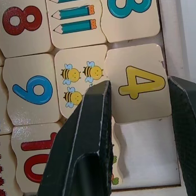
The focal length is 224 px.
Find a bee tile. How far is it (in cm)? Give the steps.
Pixel: (78, 82)
Edges: (57, 84), (107, 78)
Size in the image = √((107 - 57)² + (84 - 78)²) = 50 px
Physical size ≈ 2.6 cm
Distance from the camera = focal length · physical size / size in the image = 224 · 2.6 / 50 = 11.6 cm
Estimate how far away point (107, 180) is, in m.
0.071
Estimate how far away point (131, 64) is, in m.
0.103
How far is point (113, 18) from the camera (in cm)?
10.8
